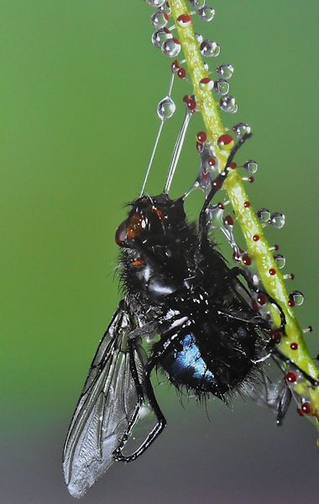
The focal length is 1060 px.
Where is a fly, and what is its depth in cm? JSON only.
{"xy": [177, 333], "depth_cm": 5.2}
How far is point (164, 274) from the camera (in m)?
0.052
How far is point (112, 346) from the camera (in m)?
0.056
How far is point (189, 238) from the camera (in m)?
0.052
